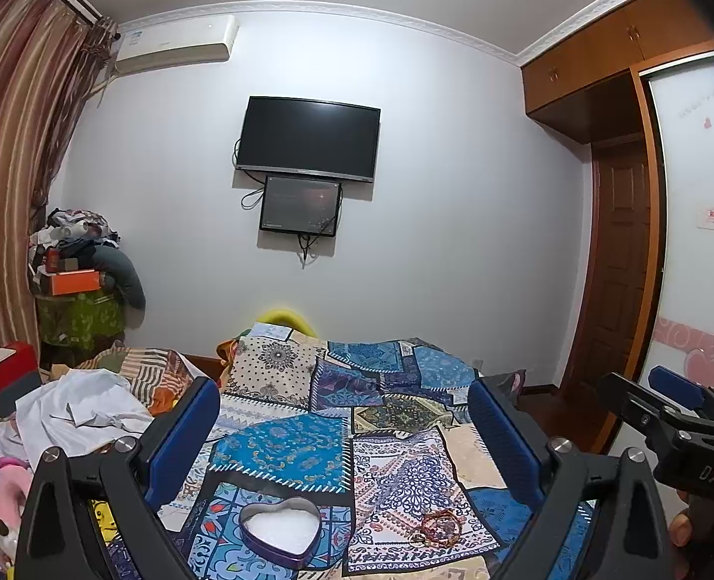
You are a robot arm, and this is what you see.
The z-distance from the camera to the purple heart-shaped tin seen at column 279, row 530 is 269 millimeters.
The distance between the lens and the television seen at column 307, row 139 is 1458 millimeters.
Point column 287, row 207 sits 1496 millimeters from the camera.
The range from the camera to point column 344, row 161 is 1506 millimeters.
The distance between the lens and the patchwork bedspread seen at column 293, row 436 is 497 millimeters.
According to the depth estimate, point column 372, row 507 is 331 millimeters from the camera.
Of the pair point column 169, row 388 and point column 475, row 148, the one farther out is point column 475, row 148.
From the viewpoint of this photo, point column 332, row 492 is 377 millimeters away.
